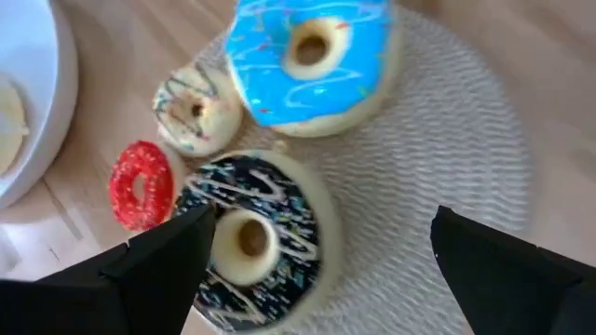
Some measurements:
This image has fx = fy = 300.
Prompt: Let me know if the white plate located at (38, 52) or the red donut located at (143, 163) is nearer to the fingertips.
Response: That would be the red donut.

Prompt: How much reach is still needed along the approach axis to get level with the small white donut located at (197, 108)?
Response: 5.3 centimeters.

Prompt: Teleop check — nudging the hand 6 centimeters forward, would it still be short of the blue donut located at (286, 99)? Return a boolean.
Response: false

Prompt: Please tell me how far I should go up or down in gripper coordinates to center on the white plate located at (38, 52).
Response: You'd move 6.2 centimeters up.

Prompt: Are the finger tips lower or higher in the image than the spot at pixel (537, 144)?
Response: In the image, the finger tips appear lower than the spot at pixel (537, 144).

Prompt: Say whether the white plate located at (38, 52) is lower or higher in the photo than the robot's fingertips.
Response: The white plate located at (38, 52) is higher in the photo.

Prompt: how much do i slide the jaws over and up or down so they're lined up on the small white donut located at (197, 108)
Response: Jog 6.1 centimeters left and 3.4 centimeters up.

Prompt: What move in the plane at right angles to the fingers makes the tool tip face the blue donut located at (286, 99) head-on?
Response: About 1.6 centimeters left and 4.0 centimeters up.

